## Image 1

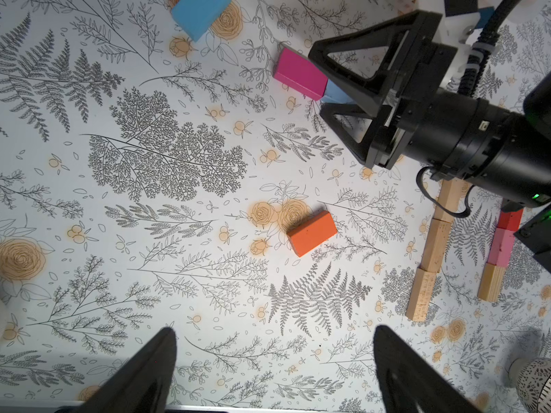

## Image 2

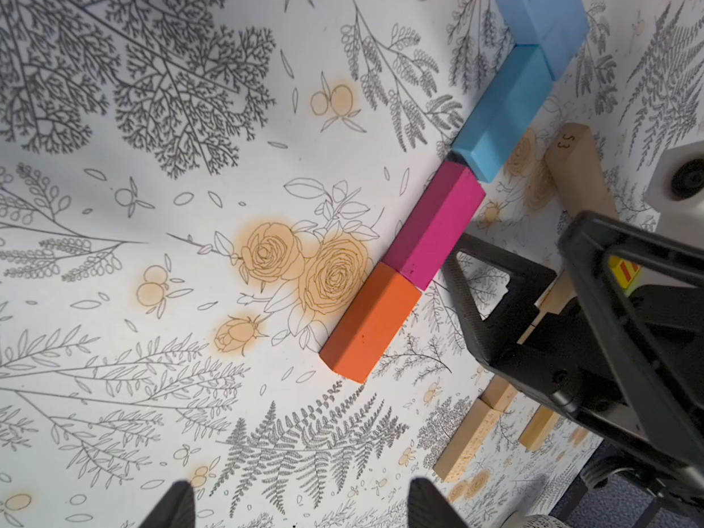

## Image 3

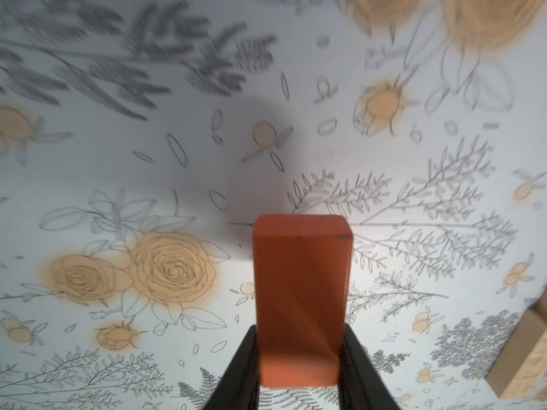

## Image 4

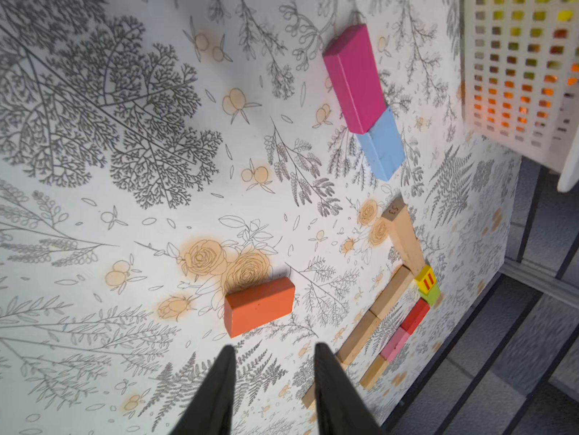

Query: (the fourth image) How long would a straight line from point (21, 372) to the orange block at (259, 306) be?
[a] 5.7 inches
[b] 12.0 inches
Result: [a]
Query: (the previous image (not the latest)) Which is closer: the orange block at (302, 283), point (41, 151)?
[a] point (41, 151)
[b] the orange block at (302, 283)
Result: [b]
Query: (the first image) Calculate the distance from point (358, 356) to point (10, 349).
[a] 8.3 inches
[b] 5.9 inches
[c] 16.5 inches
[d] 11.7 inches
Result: [c]
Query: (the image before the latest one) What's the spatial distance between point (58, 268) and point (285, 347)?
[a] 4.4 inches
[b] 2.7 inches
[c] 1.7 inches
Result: [a]
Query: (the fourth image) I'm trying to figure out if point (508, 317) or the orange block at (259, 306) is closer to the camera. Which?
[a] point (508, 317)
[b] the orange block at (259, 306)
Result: [b]
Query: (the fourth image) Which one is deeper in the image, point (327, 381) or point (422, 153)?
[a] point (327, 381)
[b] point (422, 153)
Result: [b]
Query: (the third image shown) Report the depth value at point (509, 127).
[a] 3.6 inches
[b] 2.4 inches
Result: [a]
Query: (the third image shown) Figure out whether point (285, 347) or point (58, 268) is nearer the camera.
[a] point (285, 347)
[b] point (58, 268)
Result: [a]
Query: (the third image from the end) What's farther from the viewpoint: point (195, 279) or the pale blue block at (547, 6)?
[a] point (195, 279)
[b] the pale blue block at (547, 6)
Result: [b]
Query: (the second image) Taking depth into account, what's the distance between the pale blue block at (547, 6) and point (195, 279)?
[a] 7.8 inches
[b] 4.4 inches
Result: [a]
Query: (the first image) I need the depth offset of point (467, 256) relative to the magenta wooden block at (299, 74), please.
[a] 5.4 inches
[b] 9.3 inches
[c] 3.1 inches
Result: [a]
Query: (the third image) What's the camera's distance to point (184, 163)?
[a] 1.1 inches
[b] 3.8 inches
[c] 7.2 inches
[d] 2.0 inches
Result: [b]
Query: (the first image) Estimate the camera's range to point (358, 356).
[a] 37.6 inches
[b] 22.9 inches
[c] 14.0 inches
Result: [c]
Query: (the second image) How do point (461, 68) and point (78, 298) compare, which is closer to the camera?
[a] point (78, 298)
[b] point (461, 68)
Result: [a]
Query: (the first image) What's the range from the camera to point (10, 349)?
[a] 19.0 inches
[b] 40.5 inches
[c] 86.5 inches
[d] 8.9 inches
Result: [d]
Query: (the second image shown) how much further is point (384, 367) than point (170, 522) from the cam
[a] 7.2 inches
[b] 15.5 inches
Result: [a]
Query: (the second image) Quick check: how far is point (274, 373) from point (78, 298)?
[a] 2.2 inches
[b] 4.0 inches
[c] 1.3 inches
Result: [b]
